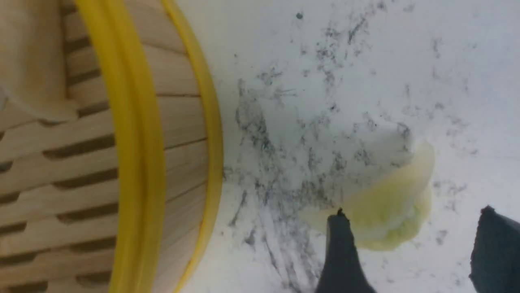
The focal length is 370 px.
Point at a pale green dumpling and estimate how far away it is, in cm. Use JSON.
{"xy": [387, 212], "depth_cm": 15.1}
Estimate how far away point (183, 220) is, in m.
0.14
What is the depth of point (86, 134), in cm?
15.9
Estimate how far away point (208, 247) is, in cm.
18.4
